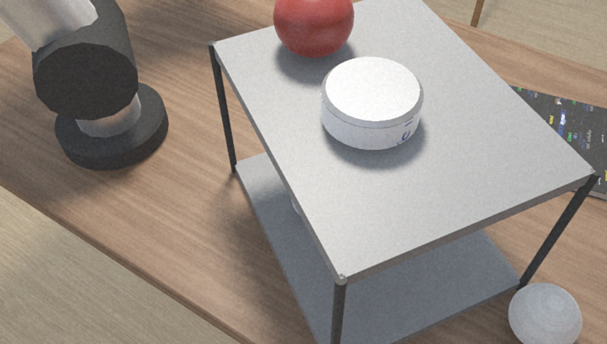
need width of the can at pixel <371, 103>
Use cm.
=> 8.2
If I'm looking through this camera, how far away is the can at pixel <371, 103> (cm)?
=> 42.9
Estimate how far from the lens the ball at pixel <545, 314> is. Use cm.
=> 50.1
